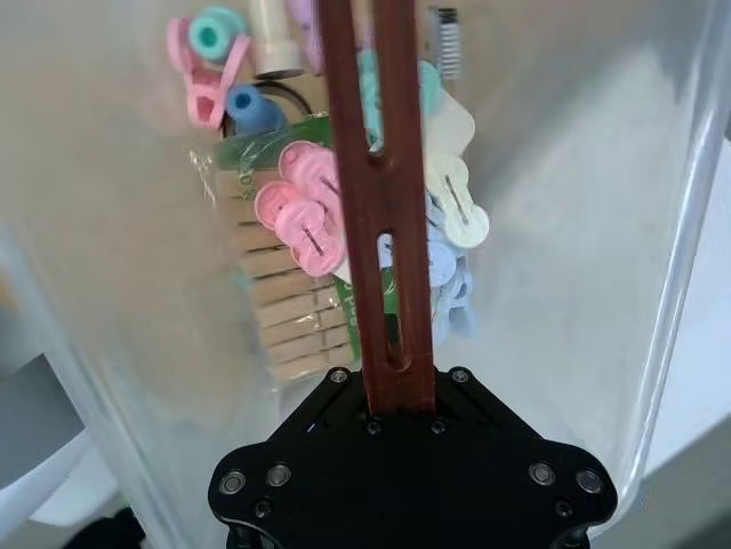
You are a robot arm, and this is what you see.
Query: Say the depth of the spot at (x=315, y=462). Report lengths in cm.
Result: 11.4 centimetres
Query: Find the real distance, not the image one, between the spot at (x=700, y=392) and the spot at (x=626, y=225). Report lengths in cm.
Result: 20.6 centimetres
Query: If you measured from the camera, how much farther would the spot at (x=626, y=225) be than the spot at (x=511, y=448) (cm)?
Result: 23.9 centimetres
Query: The spot at (x=315, y=462) to the spot at (x=682, y=198), how far (cm)?
Result: 36.1 centimetres
Query: Tell which is farther away: the spot at (x=682, y=198) or the spot at (x=700, y=392).
Result: the spot at (x=700, y=392)
Query: Between the spot at (x=559, y=148) and the spot at (x=693, y=325), how far is it (cm)?
Result: 20.9 centimetres
Query: Between the spot at (x=693, y=325) and the spot at (x=559, y=148), which is at greater depth?
Result: the spot at (x=693, y=325)
